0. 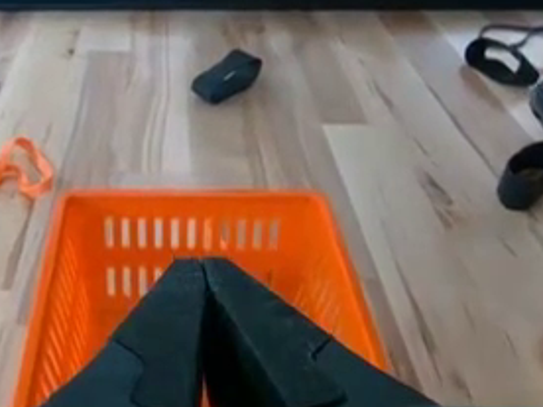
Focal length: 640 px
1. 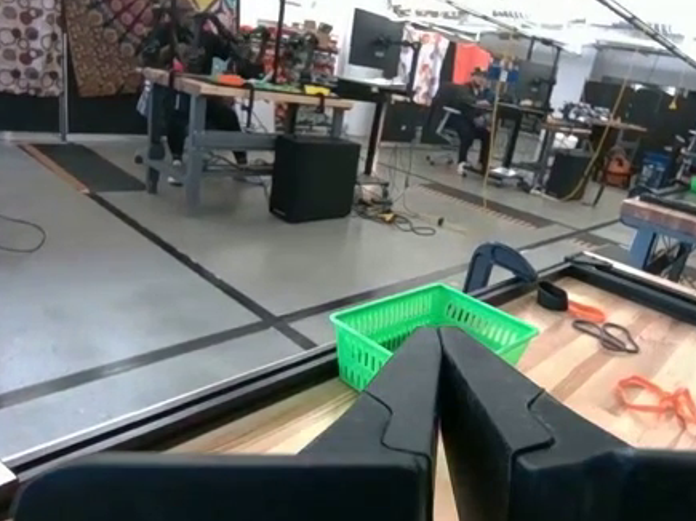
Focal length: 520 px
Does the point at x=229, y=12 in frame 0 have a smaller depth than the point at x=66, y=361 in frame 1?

Yes

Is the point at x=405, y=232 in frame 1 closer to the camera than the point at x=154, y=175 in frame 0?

No

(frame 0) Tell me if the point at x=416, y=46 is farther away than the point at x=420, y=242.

Yes

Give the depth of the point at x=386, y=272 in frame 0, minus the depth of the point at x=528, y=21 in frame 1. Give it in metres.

-4.298 m

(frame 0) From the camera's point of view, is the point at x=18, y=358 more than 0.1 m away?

Yes

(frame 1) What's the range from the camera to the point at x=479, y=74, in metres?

4.940 m

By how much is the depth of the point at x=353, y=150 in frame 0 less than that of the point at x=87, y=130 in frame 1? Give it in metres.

4.380 m

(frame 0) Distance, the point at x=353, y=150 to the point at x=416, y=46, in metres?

0.178 m

